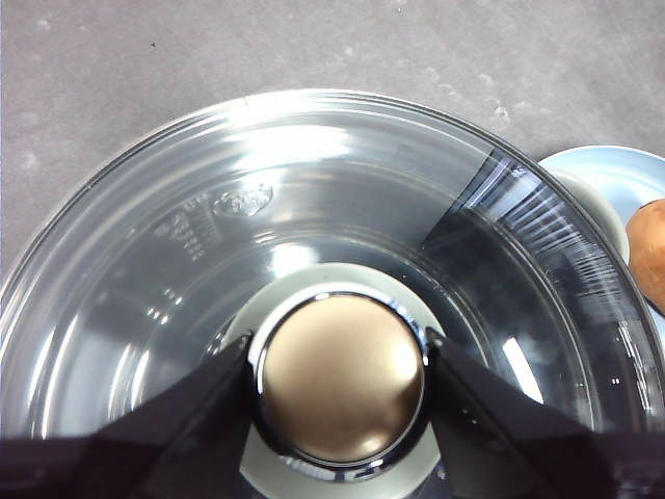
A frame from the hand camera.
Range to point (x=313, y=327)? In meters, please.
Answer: About 0.112m
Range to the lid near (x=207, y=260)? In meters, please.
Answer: About 0.179m
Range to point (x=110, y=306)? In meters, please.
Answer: About 0.164m
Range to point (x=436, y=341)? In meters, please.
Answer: About 0.121m
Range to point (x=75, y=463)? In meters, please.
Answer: About 0.059m
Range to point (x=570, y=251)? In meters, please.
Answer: About 0.164m
